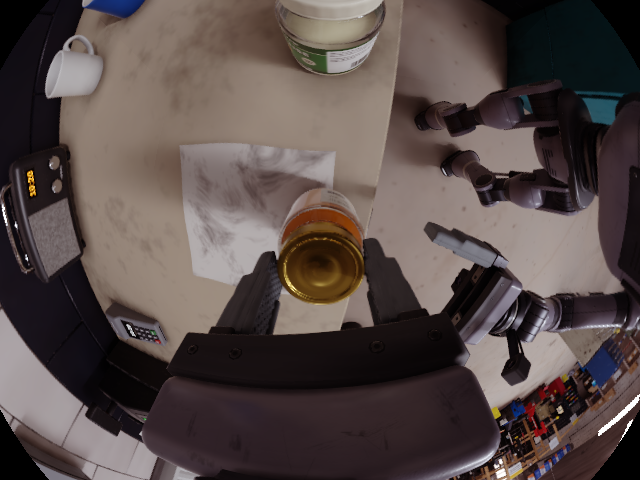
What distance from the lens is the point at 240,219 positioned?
262mm

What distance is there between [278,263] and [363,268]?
0.184ft

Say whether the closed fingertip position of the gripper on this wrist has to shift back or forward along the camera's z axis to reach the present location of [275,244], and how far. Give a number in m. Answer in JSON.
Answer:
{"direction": "forward", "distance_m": 0.122}

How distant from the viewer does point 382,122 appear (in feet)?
0.680

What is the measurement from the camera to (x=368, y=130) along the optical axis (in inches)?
8.36

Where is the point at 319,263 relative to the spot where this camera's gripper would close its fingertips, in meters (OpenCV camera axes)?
(-0.001, -0.001, -0.012)

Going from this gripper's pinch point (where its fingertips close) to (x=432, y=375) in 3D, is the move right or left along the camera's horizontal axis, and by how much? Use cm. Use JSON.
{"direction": "right", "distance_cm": 2.8}

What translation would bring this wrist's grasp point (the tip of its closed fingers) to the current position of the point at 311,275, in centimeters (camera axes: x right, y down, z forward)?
(-0.6, 0.8, -0.8)

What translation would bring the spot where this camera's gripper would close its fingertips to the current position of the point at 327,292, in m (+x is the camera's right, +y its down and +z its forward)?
(0.005, 0.021, -0.001)

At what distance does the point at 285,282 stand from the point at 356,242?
0.055m

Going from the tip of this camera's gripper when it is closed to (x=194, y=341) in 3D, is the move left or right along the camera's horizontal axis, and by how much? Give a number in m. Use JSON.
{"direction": "left", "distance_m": 0.046}

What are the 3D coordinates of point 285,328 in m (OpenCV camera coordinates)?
(-0.058, 0.149, 0.343)

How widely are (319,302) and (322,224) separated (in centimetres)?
5.7

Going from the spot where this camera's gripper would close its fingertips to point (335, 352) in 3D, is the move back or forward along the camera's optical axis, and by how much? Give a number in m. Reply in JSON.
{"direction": "back", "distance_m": 0.097}

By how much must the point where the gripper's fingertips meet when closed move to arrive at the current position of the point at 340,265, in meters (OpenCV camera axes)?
(0.013, 0.001, -0.011)

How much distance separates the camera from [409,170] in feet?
3.564

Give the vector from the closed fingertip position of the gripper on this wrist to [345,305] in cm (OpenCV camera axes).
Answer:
(3.8, 8.2, 16.2)

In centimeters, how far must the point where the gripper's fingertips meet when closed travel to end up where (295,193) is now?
11.9

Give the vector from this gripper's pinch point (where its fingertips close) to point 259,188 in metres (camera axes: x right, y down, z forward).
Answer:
(-0.072, -0.076, 0.092)

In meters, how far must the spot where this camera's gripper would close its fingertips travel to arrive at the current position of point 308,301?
0.030
